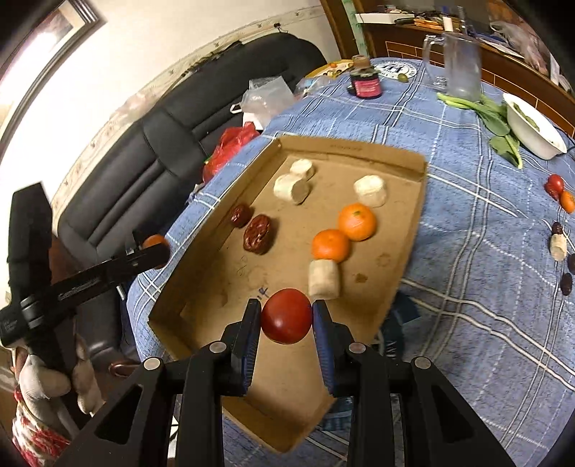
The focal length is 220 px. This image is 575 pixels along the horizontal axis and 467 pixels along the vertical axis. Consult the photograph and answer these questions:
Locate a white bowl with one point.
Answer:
[535, 134]

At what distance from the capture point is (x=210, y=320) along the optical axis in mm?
221

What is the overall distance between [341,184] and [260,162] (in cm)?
11.1

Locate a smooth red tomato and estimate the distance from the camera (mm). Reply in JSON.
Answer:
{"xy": [286, 316], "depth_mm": 108}

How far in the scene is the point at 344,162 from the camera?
25.9 cm

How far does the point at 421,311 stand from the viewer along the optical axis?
0.512 feet

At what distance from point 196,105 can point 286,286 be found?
1016mm

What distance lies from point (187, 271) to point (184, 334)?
0.076 m

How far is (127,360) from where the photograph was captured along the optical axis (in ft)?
2.275

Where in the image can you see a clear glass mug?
(460, 68)

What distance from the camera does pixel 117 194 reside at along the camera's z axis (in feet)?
2.723

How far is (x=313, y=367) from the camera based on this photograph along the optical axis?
0.165 meters

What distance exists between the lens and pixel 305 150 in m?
0.279

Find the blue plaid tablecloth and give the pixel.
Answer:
(485, 251)

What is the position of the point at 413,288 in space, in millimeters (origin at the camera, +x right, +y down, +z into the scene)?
(113, 36, 167)

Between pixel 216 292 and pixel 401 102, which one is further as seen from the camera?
pixel 401 102

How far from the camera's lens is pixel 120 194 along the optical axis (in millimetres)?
838

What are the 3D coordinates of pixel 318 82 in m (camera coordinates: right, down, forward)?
(0.151, -0.724, 0.762)

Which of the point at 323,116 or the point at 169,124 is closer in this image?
the point at 323,116

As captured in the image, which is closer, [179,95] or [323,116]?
[323,116]

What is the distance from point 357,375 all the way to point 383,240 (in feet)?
0.524
